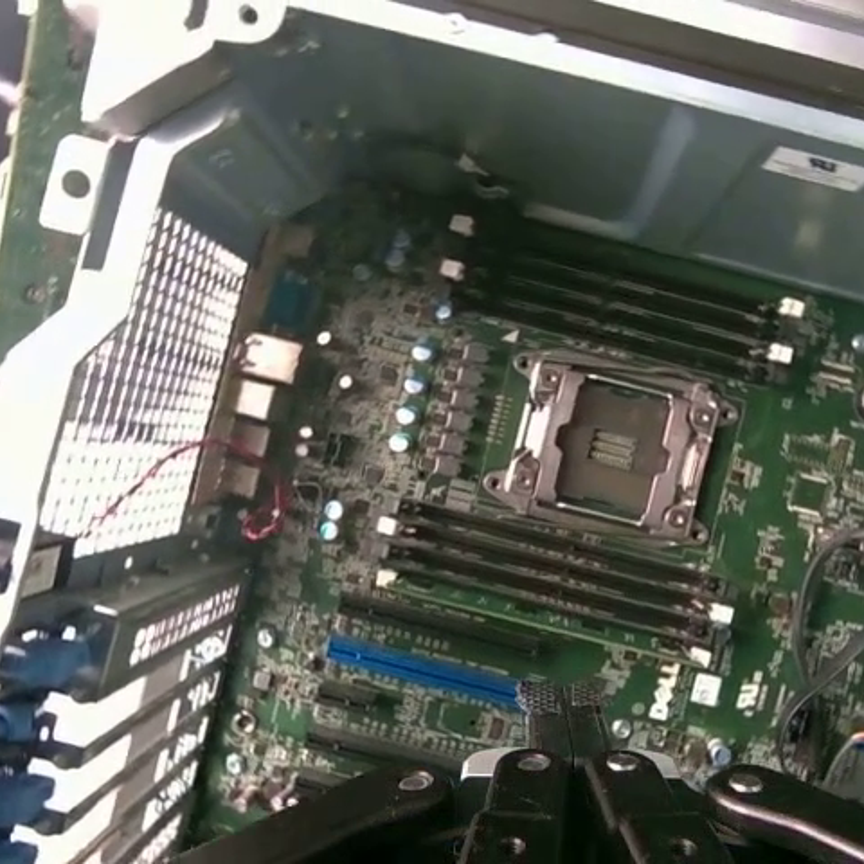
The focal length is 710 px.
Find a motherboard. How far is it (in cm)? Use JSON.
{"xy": [578, 450], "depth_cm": 31.9}
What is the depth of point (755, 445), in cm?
32.2
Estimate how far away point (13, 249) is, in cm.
27.0
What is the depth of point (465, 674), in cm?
31.5
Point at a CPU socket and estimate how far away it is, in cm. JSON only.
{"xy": [614, 436], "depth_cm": 32.0}
